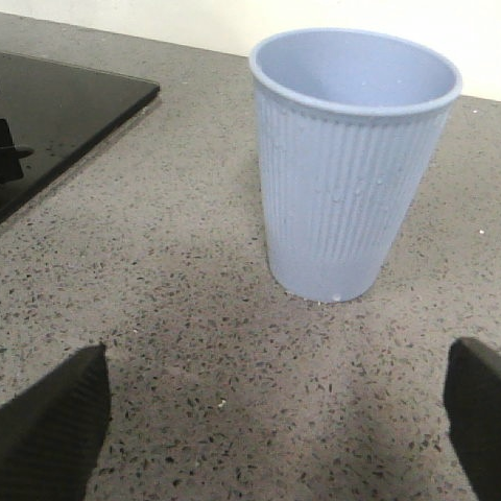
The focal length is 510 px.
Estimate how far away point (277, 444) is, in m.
0.189
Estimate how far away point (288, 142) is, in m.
0.185
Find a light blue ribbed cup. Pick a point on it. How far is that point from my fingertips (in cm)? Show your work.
Where the fingertips would meet: pixel (285, 378), depth ≈ 11.7 cm
Light blue ribbed cup: pixel (328, 174), depth ≈ 18.2 cm
Forward = object depth - fingertip depth = 18.2 - 11.7 = 6.5 cm
Right of the fingertips ≈ 1.6 cm
Down from the fingertips ≈ -5.5 cm
Total distance = √(forward² + right² + down²) = √(6.5² + 1.6² + (-5.5)²) = 8.7 cm
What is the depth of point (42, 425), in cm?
8.3
